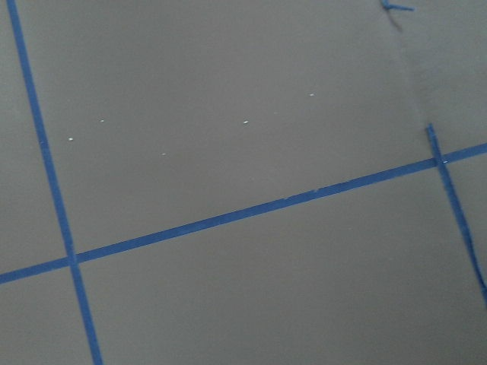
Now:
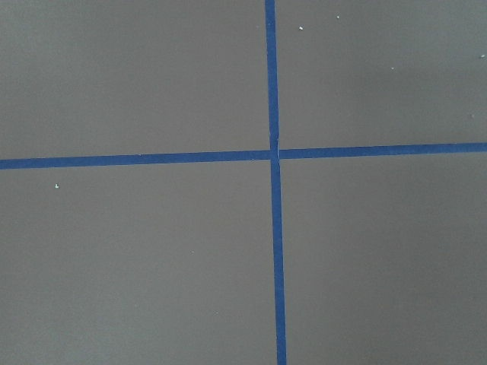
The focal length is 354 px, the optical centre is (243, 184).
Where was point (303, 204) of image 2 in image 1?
[110, 302]
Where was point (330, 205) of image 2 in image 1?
[135, 296]
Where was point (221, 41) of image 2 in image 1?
[3, 169]
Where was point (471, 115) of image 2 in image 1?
[248, 177]
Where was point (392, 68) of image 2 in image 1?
[162, 153]
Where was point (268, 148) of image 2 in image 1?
[65, 255]
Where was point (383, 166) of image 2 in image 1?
[176, 246]
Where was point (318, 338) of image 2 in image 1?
out of view
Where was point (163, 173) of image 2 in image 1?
out of view
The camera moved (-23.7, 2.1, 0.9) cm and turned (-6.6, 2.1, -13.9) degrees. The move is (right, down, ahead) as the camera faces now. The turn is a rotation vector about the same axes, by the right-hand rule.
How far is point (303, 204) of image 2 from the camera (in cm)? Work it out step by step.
Same point in image 1: (110, 302)
Lens distortion: small
Corrected for the turn = (110, 302) rotated by (6.6, -2.1, 13.9) degrees = (79, 224)
Disparity in x = 79 - 303 = -224 px
Pixels from centre = 79 - 243 = -164 px
Depth = (focal length * move right - pixels from centre * move ahead) / disparity = (354 * (-23.7) - (-164) * 0.9) / (-224) = (-8389.8 - (-147.6)) / (-224) = -8242.2 / (-224) = 36.8 cm
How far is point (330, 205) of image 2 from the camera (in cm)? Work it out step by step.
Same point in image 1: (135, 296)
Lens distortion: small
Corrected for the turn = (135, 296) rotated by (6.6, -2.1, 13.9) degrees = (105, 224)
Disparity in x = 105 - 330 = -225 px
Pixels from centre = 105 - 243 = -138 px
Depth = (focal length * move right - pixels from centre * move ahead) / disparity = (354 * (-23.7) - (-138) * 0.9) / (-225) = (-8389.8 - (-124.2)) / (-225) = -8265.6 / (-225) = 36.7 cm
